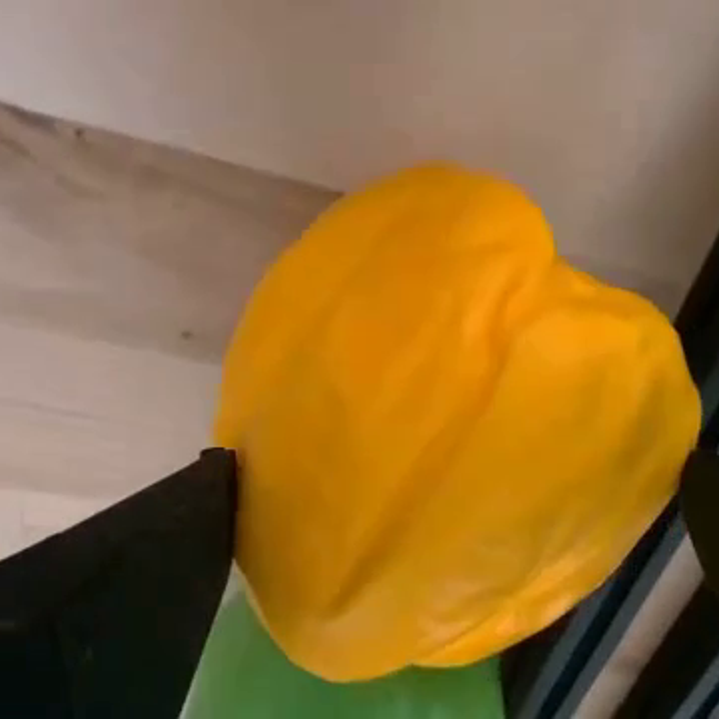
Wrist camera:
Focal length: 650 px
Not the length, the width: how wide is the yellow pepper? Answer: 3 inches
